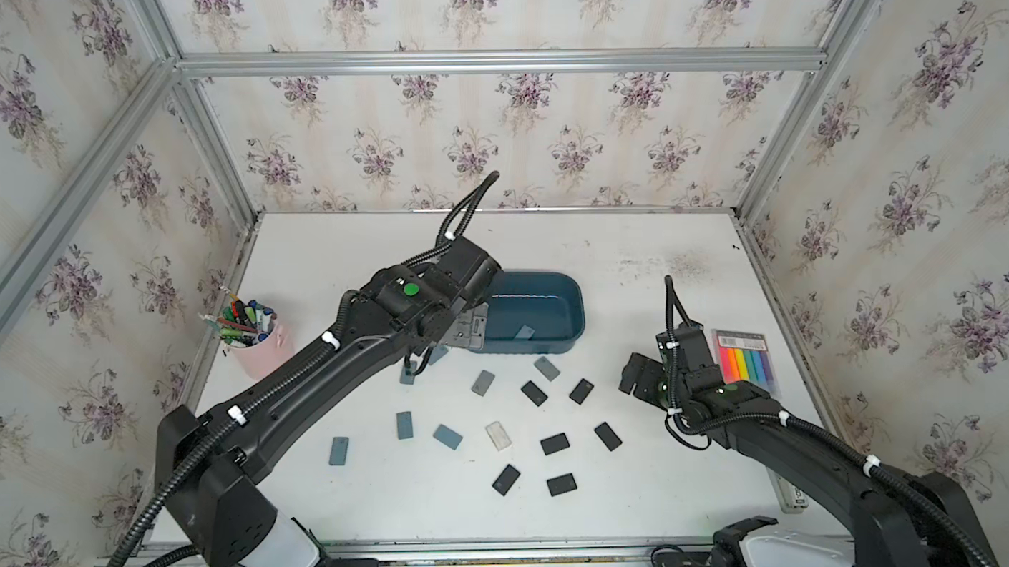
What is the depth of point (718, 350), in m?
0.977
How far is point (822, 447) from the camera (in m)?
0.516
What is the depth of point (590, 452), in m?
0.870
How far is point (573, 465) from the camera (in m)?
0.855
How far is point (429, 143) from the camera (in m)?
1.121
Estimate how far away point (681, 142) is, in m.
1.137
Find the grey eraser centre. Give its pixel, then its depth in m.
(484, 379), 0.950 m
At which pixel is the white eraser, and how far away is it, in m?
(495, 431), 0.885 m
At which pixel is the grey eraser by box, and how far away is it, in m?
(546, 369), 0.964 m
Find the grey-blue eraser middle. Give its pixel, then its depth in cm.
(449, 438), 88.1 cm
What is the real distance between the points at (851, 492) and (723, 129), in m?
0.827
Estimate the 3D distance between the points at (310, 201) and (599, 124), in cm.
67.9
